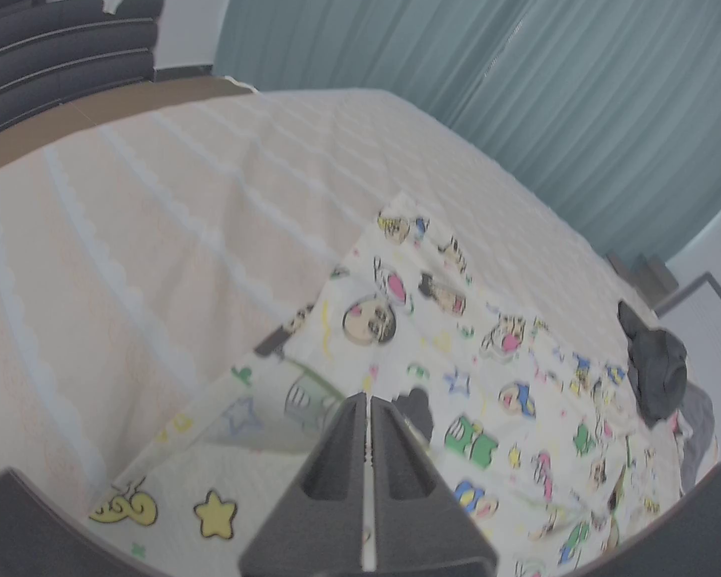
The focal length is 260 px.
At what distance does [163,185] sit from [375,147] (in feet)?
1.220

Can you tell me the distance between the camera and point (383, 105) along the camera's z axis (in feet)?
2.374

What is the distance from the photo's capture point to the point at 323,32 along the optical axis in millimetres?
1007

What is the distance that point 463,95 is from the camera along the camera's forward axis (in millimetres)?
1009

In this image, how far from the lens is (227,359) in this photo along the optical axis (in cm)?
14.5

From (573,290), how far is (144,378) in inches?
28.11

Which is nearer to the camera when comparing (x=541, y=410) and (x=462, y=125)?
(x=541, y=410)

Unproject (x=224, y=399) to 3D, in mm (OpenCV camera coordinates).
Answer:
(-76, 63, 131)

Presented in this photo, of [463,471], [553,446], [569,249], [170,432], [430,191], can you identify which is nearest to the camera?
[170,432]

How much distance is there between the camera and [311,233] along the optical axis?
0.243m

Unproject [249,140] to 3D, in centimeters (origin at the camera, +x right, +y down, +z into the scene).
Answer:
(-15.1, -19.5, 29.7)

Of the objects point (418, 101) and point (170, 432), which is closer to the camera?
point (170, 432)

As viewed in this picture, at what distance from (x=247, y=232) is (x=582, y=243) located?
1.233m

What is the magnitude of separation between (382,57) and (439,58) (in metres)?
0.297

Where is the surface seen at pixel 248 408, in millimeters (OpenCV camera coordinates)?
(-63, 69, 135)

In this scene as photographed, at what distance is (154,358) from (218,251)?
0.094 meters

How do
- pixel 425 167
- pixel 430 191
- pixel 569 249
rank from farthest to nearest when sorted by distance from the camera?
pixel 569 249 > pixel 425 167 > pixel 430 191

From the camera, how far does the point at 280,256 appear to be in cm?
21.2

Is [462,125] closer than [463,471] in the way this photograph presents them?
No

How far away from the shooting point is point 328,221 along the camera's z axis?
0.863ft

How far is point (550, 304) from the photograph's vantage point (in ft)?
1.272

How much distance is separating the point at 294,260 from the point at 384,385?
0.123 metres

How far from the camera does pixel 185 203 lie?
19.9 centimetres
